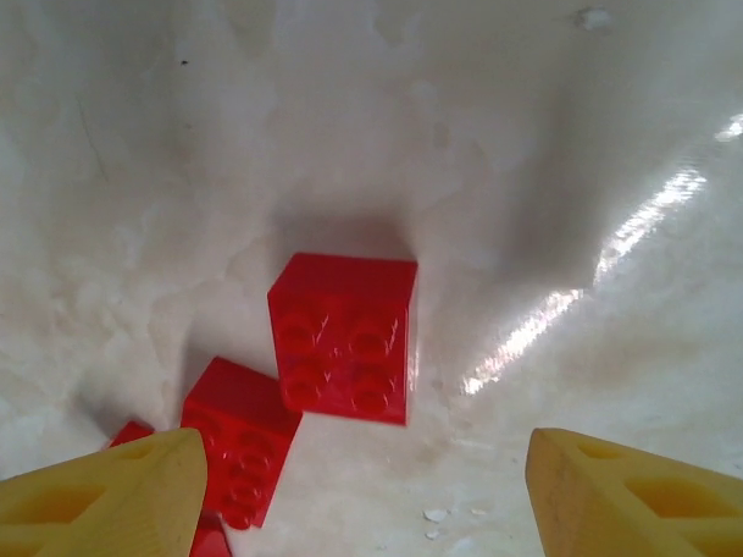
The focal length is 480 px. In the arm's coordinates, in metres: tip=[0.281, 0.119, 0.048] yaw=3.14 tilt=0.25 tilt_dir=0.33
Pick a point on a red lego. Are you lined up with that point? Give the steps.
Red lego: pixel (340, 314)
Going straight down, the gripper lands at: (384, 387)
Error right in the picture ≈ -0.010 m
Error up in the picture ≈ 0.016 m
Picture right, in the arm's axes = (cos(yaw), sin(yaw)) = (cos(3.14), sin(3.14)) = (-1.000, 0.002)
Picture up, in the arm's axes = (-sin(yaw), cos(yaw)) = (-0.002, -1.000)
Move = error right × picture right + error up × picture up = -0.010 × (-1.000, 0.002) + 0.016 × (-0.002, -1.000) = (0.010, -0.016) m
New position = tip + move = (0.281, 0.119) + (0.010, -0.016) = (0.291, 0.103) m
Distance to move = √(0.010² + (-0.016)²) = 0.019 m
Lined up (within 0.02 m)? 0.019 < 0.02, so yes
